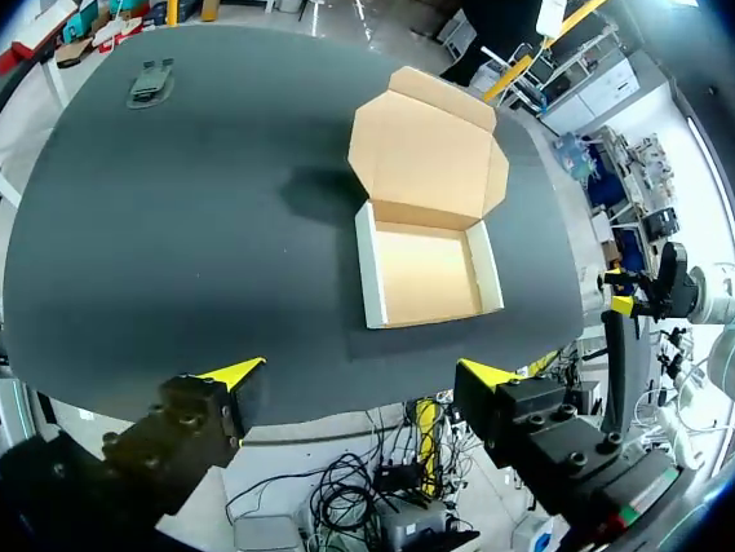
distance between pixel (295, 407) and the box @ (425, 274) (m):
0.23
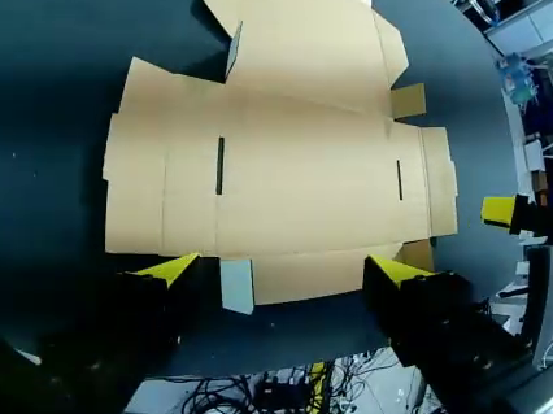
distance between the flat box @ (283, 181) and pixel (226, 255) (m):
0.07
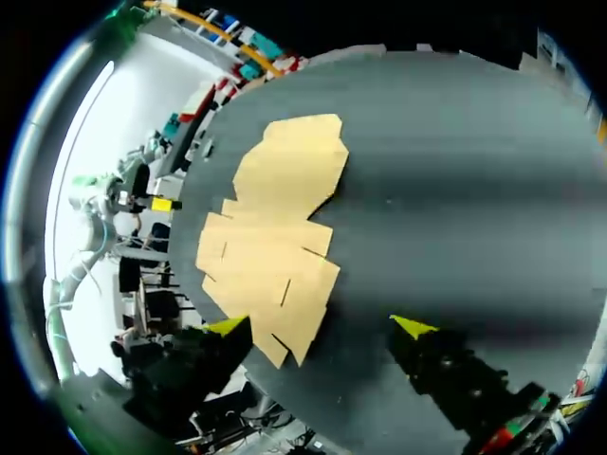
distance between pixel (472, 271) and the box @ (276, 228) (m):
0.27
